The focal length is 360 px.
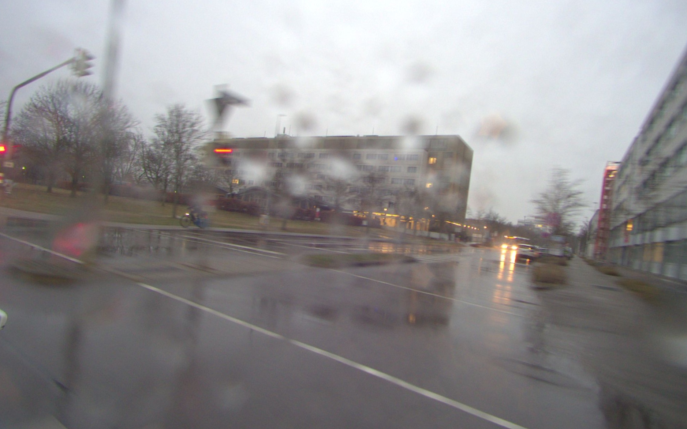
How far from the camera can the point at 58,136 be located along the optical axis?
38.2 metres

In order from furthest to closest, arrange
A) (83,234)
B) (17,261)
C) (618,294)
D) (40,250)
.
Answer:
(618,294), (40,250), (17,261), (83,234)

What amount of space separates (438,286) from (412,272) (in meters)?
2.42

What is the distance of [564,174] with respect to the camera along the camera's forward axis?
23637 mm

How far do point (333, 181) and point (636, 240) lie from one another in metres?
37.1

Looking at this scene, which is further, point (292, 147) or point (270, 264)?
point (292, 147)

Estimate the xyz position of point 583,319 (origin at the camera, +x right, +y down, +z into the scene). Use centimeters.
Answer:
(577, 243, 860)

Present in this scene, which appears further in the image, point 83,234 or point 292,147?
point 292,147

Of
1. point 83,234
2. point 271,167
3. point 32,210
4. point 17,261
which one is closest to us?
point 83,234

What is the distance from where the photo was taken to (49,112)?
37966mm

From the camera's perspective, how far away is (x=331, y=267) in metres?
11.5

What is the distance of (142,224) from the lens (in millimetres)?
21084

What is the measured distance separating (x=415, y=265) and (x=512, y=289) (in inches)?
169

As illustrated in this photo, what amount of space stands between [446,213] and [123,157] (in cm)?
5293

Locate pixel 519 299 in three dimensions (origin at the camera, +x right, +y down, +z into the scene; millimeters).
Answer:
(5499, 2557, 11163)

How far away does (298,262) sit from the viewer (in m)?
11.8

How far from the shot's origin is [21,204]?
69.2ft

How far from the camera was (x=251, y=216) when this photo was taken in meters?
51.7

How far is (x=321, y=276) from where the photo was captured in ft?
32.1

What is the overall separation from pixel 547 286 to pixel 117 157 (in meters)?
36.4

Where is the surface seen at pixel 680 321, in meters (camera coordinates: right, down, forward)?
(8.71, 2.67, 9.21)

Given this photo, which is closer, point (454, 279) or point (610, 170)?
point (454, 279)

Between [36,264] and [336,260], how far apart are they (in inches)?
315
